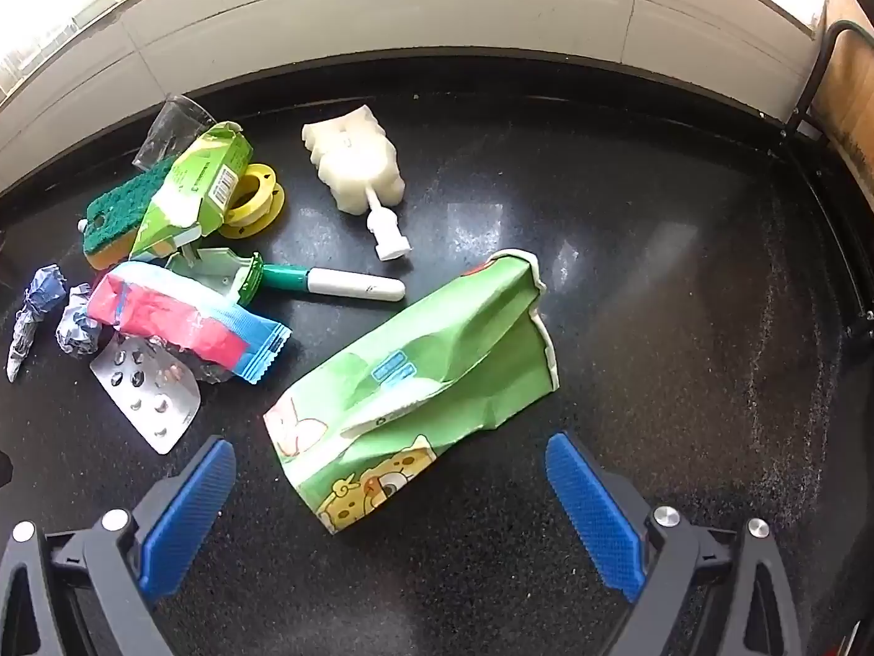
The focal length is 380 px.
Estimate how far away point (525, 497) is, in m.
0.199
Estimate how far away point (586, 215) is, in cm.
26.4
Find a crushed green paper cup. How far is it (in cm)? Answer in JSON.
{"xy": [463, 358], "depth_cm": 17.5}
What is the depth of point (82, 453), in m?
0.248
